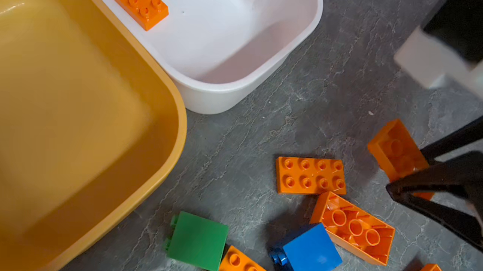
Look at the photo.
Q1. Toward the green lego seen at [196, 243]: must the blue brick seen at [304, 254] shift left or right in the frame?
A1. Left

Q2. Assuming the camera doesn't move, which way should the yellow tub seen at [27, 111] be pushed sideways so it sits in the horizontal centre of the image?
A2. Right

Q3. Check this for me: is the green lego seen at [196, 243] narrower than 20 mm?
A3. No

